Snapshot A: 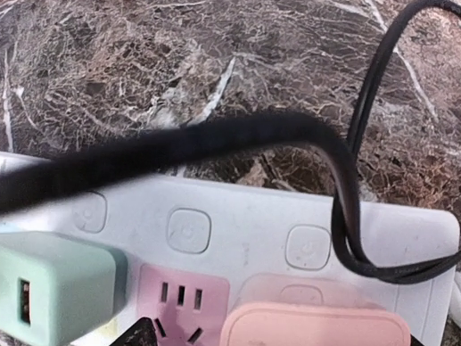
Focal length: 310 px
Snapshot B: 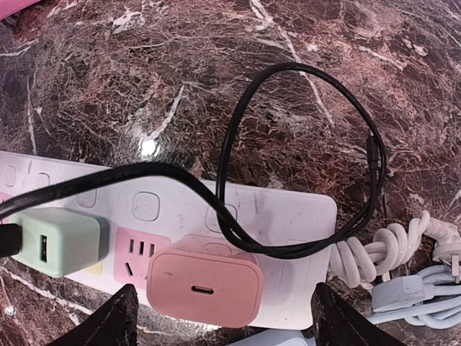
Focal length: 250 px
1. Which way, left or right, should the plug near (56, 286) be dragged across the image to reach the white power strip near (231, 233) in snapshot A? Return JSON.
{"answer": "right"}
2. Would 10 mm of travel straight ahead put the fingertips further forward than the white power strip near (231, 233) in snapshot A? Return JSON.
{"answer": false}
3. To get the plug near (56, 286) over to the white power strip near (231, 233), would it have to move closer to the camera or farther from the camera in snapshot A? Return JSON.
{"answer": "farther"}
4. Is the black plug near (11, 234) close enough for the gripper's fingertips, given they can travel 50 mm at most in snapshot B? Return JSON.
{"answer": false}
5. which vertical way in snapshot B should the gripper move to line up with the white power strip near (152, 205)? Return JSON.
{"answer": "up"}
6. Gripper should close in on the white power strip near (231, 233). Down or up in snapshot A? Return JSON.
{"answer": "up"}
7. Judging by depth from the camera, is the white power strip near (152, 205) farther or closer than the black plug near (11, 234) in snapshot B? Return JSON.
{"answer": "farther"}
